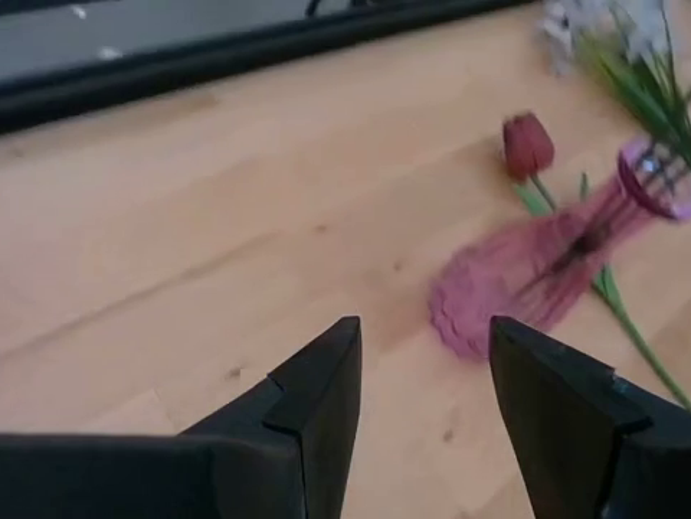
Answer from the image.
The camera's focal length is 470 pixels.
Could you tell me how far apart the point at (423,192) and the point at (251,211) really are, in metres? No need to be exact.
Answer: 0.12
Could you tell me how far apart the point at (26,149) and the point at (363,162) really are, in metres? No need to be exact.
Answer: 0.20
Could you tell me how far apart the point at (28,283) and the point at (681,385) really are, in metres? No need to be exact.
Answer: 0.40
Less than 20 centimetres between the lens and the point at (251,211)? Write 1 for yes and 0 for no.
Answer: 0
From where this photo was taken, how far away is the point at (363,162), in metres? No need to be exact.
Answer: 0.33
